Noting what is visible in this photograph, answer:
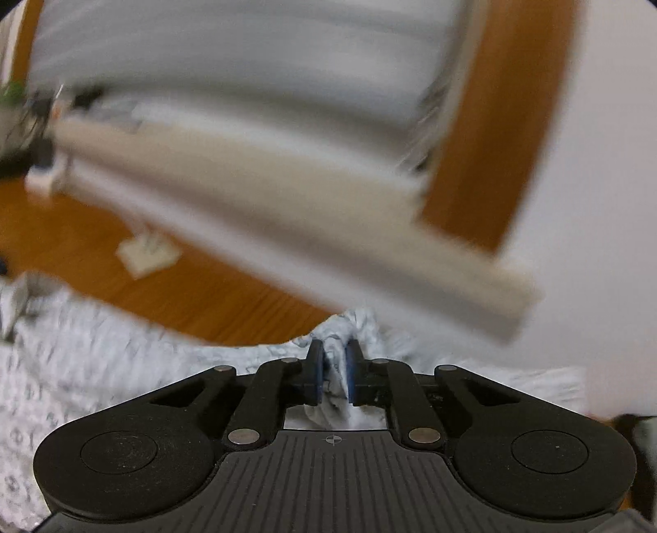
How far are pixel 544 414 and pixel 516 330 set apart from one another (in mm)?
204

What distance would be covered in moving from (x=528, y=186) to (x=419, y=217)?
8.9cm

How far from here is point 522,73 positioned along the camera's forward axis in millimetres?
148

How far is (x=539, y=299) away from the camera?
0.715ft

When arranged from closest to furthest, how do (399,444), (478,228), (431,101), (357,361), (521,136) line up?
(399,444), (357,361), (521,136), (478,228), (431,101)

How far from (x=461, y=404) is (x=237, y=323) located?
0.706ft

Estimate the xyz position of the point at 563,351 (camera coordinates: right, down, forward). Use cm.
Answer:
(21.4, 6.9, 22.3)

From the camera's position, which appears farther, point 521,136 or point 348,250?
point 348,250

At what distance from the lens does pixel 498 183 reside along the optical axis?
0.620ft

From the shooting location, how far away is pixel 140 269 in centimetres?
26.9

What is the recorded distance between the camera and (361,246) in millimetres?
225

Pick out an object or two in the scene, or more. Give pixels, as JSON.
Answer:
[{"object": "garment", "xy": [335, 361]}]

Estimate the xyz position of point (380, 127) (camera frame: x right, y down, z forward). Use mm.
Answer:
(50, -159, 300)

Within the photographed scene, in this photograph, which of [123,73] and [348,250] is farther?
[123,73]

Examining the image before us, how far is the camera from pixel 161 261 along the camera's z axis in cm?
29.1

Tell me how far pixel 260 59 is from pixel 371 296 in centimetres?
29.9

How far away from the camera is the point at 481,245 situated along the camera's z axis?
0.694 feet

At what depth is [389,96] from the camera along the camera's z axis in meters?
0.262
